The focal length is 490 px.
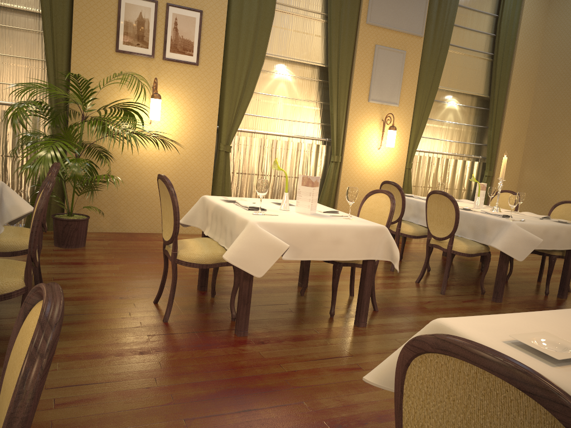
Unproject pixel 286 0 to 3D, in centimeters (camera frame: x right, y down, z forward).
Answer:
(1, -269, 623)

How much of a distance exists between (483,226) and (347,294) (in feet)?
4.96

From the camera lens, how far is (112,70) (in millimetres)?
5410

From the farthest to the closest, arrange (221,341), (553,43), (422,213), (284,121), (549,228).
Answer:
(553,43) → (284,121) → (422,213) → (549,228) → (221,341)

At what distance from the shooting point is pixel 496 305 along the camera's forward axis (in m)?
4.45

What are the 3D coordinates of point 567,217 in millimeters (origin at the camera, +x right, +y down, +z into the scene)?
(3016, 39, 5291)

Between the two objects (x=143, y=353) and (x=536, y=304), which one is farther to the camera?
(x=536, y=304)

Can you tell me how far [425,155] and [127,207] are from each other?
4.57 meters

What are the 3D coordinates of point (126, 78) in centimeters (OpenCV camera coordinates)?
(-173, -148, 538)

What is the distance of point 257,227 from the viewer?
2.98 metres

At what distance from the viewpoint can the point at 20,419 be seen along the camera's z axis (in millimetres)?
689

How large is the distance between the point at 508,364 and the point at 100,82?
5.43m

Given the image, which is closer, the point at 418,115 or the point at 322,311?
the point at 322,311

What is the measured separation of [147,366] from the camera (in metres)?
2.62

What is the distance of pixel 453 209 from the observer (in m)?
4.52

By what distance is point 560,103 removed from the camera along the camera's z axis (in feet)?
25.3

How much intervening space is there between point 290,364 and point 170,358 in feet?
2.20

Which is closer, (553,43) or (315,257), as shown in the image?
(315,257)

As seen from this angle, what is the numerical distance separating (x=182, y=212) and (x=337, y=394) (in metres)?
3.91

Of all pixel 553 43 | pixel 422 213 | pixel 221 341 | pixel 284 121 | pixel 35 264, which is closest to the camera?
pixel 35 264

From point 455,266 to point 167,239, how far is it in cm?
387

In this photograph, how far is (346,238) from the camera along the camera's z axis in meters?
3.29

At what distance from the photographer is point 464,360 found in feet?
2.76
